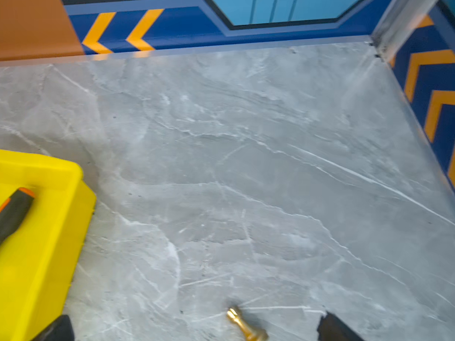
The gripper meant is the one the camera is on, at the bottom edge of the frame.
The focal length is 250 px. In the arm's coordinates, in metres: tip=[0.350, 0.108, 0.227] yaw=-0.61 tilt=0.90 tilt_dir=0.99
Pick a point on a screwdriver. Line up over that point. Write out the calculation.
Screwdriver: at (8, 218)
Spot straight below the gripper: (201, 314)
Gap right in the image ≈ -0.236 m
Gap up in the image ≈ 0.102 m
Image right, in the arm's axes = (cos(yaw), sin(yaw)) = (cos(-0.61), sin(-0.61)) = (0.820, -0.573)
Image up, in the arm's axes = (-sin(yaw), cos(yaw)) = (0.573, 0.820)
Move = gap right × image right + gap up × image up = -0.236 × (0.820, -0.573) + 0.102 × (0.573, 0.820) = (-0.135, 0.219) m
Goal = tip + move = (0.350, 0.108) + (-0.135, 0.219) = (0.215, 0.327) m
Length of the move = √((-0.135)² + 0.219²) = 0.257 m
Lined up before moving (within 0.02 m)? 0.257 ≥ 0.02, so no
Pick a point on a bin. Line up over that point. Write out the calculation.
Bin: at (8, 301)
Spot straight below the gripper: (201, 314)
Gap right in the image ≈ -0.230 m
Gap up in the image ≈ 0.015 m
Image right, in the arm's axes = (cos(yaw), sin(yaw)) = (cos(-0.61), sin(-0.61)) = (0.820, -0.573)
Image up, in the arm's axes = (-sin(yaw), cos(yaw)) = (0.573, 0.820)
Move = gap right × image right + gap up × image up = -0.230 × (0.820, -0.573) + 0.015 × (0.573, 0.820) = (-0.180, 0.144) m
Goal = tip + move = (0.350, 0.108) + (-0.180, 0.144) = (0.170, 0.252) m
Length of the move = √((-0.180)² + 0.144²) = 0.231 m
Lined up before moving (within 0.02 m)? 0.231 ≥ 0.02, so no
